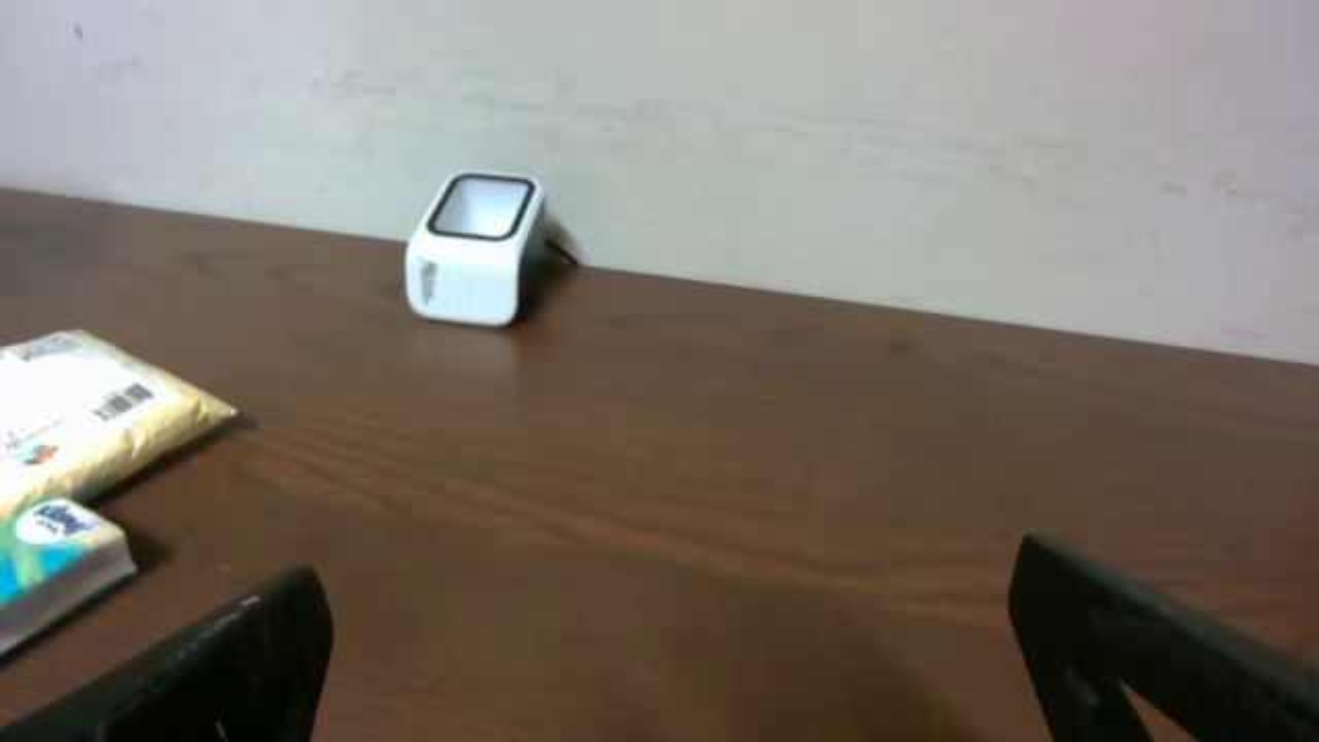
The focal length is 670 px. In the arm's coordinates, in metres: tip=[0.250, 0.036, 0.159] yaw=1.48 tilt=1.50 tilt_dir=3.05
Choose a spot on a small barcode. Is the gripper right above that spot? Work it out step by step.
Small barcode: pixel (134, 394)
Where the gripper would land: below the image
Gap right in the image ≈ -0.268 m
Gap up in the image ≈ 0.231 m
Image right, in the arm's axes = (cos(yaw), sin(yaw)) = (cos(1.48), sin(1.48)) = (0.091, 0.996)
Image up, in the arm's axes = (-sin(yaw), cos(yaw)) = (-0.996, 0.091)
Move = gap right × image right + gap up × image up = -0.268 × (0.091, 0.996) + 0.231 × (-0.996, 0.091) = (-0.254, -0.246) m
Goal = tip + move = (0.250, 0.036) + (-0.254, -0.246) = (-0.004, -0.210) m
Distance to move = √((-0.254)² + (-0.246)²) = 0.354 m
Lined up (within 0.02 m)? 0.354 ≥ 0.02, so no
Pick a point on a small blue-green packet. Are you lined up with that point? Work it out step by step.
Small blue-green packet: pixel (66, 557)
Where the gripper would land: below the image
Gap right in the image ≈ -0.228 m
Gap up in the image ≈ 0.128 m
Image right, in the arm's axes = (cos(yaw), sin(yaw)) = (cos(1.48), sin(1.48)) = (0.091, 0.996)
Image up, in the arm's axes = (-sin(yaw), cos(yaw)) = (-0.996, 0.091)
Move = gap right × image right + gap up × image up = -0.228 × (0.091, 0.996) + 0.128 × (-0.996, 0.091) = (-0.148, -0.215) m
Goal = tip + move = (0.250, 0.036) + (-0.148, -0.215) = (0.102, -0.179) m
Distance to move = √((-0.148)² + (-0.215)²) = 0.261 m
Lined up (within 0.02 m)? 0.261 ≥ 0.02, so no
